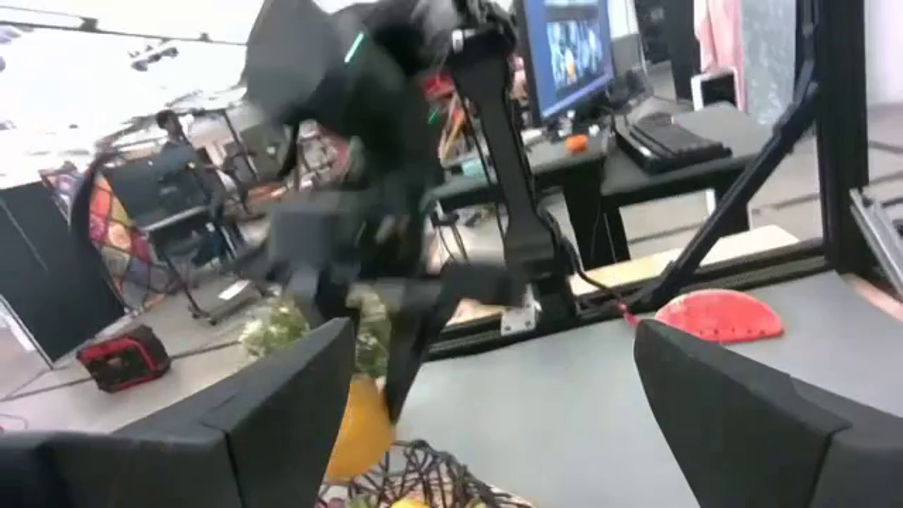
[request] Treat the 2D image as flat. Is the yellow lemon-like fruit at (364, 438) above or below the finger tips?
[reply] Below
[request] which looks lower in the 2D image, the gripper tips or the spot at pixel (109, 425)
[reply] The spot at pixel (109, 425)
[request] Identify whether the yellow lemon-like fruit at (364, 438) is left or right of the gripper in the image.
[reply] Left
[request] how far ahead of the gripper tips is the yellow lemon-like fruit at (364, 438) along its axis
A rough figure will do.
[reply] 11 centimetres
